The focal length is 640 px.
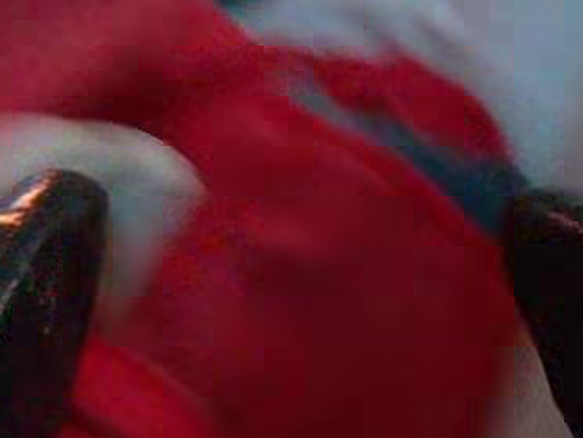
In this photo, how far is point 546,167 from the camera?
0.145 meters

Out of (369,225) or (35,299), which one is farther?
(369,225)

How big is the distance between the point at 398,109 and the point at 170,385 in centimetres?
9.1

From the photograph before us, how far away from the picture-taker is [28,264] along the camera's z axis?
2.72 inches

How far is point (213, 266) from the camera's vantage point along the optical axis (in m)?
0.122

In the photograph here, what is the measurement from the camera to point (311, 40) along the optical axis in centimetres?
22.5

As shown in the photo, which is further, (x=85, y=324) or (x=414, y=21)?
(x=414, y=21)

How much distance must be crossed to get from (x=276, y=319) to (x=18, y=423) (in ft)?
0.181

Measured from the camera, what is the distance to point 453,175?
0.137 metres

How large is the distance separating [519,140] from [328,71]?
0.054 metres

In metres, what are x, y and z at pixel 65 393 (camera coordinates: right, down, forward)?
(-0.030, 0.023, 0.083)

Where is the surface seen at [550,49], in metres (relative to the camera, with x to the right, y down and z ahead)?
(0.071, -0.046, 0.170)

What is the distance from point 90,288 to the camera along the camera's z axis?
3.57 inches

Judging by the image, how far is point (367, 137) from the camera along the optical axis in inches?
5.67

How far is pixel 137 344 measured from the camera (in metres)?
0.109

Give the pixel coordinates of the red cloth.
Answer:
[358, 267]

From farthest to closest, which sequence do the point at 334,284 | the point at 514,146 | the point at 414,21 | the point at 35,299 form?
the point at 414,21, the point at 514,146, the point at 334,284, the point at 35,299

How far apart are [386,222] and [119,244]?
5.2 cm
